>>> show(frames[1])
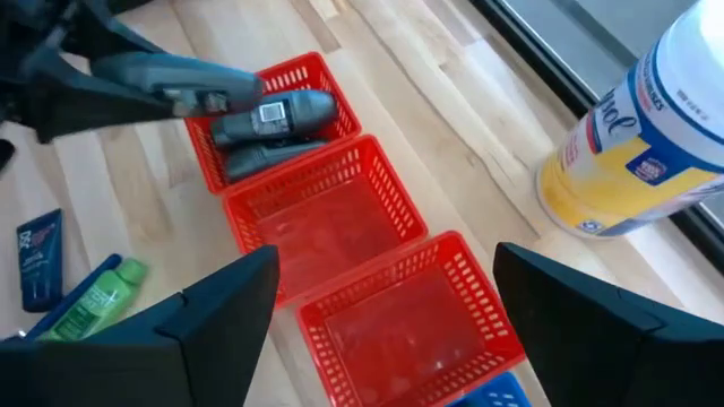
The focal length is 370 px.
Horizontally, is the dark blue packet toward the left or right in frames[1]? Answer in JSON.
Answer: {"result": "left"}
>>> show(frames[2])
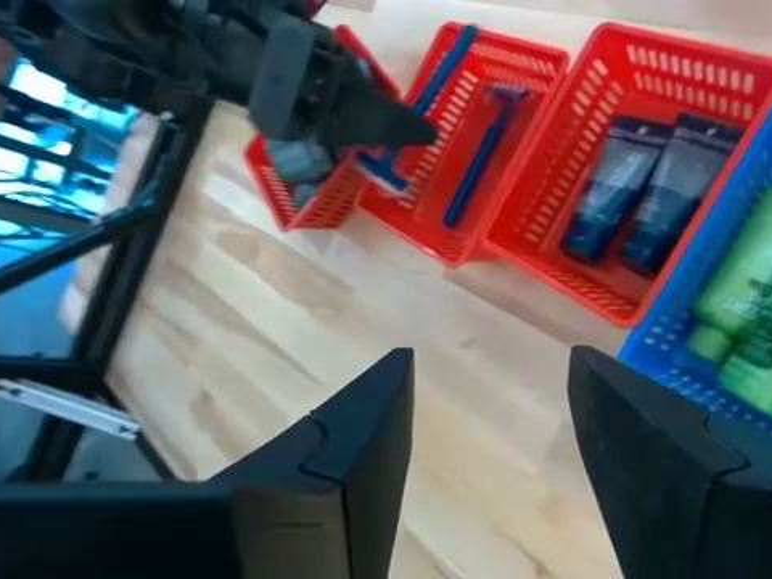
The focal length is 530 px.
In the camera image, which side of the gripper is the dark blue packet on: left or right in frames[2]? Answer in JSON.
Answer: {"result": "right"}
